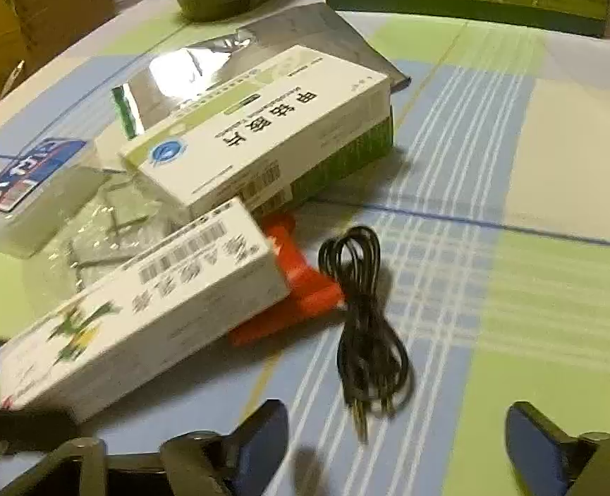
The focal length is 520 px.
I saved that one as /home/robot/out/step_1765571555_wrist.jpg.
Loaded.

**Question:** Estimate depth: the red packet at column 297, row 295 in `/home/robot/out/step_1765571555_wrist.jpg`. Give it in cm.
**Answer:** ~20.7cm

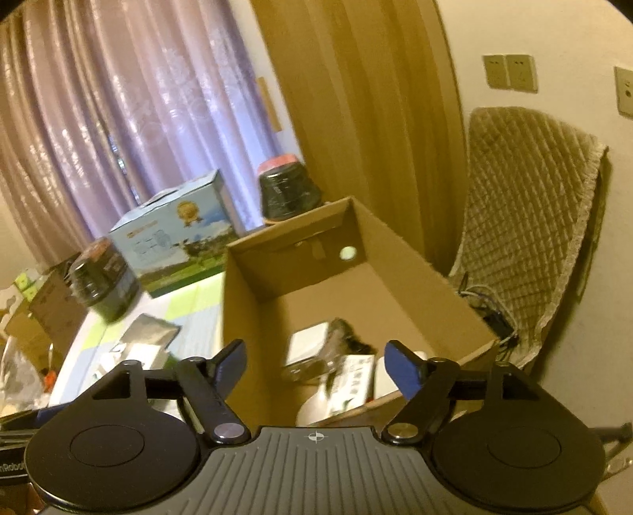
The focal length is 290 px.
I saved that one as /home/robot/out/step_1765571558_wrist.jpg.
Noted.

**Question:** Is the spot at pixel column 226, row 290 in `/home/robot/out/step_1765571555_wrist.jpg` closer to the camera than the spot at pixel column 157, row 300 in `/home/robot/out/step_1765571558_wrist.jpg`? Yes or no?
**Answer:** yes

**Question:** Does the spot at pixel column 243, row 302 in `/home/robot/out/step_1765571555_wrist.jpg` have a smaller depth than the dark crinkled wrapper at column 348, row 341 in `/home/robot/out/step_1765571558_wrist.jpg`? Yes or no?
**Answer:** yes

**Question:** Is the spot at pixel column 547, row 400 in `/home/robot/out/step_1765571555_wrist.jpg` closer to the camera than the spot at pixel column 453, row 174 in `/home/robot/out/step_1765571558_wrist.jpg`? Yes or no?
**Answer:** yes

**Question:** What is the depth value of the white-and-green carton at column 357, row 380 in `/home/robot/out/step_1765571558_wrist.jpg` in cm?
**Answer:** ~31.3cm

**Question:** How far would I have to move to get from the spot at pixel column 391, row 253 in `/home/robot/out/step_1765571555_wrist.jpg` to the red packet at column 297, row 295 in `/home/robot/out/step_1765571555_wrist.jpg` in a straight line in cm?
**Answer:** ~5.8cm

